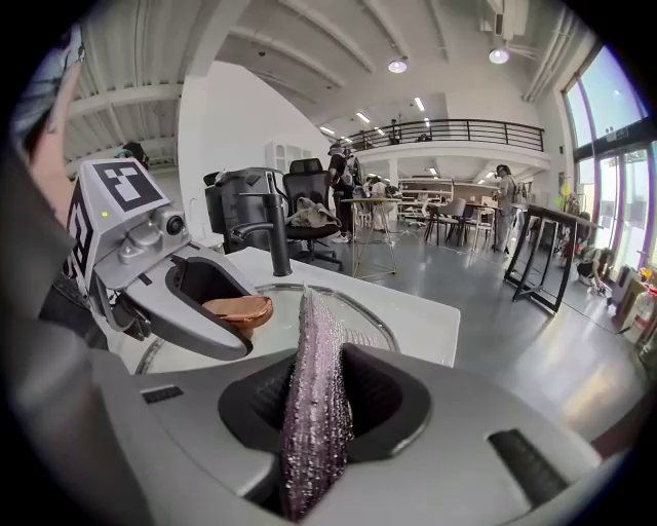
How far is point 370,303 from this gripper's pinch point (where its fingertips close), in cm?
13.2

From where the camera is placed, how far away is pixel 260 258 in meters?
0.460

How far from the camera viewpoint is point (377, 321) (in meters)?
0.183

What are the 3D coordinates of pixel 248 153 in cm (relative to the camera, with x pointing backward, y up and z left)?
(-207.2, 190.4, 138.8)

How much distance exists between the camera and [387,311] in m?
0.202

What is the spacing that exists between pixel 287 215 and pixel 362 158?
4.631 metres

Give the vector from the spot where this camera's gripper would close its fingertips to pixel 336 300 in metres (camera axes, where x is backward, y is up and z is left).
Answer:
(-0.132, 0.000, -0.014)

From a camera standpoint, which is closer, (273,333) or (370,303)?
(273,333)

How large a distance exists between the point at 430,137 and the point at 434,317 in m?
6.080

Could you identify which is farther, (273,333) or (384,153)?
(384,153)

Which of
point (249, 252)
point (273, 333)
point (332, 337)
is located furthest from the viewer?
point (249, 252)

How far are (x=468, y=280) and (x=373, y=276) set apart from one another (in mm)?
952

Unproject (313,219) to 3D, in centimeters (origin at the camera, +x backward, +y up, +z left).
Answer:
(-132.3, 41.8, 15.8)

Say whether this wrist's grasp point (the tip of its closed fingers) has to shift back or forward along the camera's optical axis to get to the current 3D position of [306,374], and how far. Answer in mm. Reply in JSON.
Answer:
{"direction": "back", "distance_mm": 40}

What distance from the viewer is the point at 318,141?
312.3 centimetres

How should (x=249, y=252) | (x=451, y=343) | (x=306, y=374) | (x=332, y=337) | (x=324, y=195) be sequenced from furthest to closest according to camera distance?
1. (x=324, y=195)
2. (x=249, y=252)
3. (x=451, y=343)
4. (x=332, y=337)
5. (x=306, y=374)

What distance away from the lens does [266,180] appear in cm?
131.8

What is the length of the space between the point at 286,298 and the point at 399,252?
2.069 metres

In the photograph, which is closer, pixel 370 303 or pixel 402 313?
pixel 402 313

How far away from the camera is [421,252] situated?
200.2 centimetres

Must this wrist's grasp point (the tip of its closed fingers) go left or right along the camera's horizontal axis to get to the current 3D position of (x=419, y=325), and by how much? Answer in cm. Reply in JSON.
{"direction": "right", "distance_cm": 11.7}

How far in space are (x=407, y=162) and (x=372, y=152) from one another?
1199 mm

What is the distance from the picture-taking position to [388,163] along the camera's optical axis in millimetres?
4324

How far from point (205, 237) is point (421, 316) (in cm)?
140.8

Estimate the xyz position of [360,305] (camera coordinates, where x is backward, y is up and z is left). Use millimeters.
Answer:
(-213, -55, -42)

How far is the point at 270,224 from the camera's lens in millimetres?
296

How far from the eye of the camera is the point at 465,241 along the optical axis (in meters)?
2.292
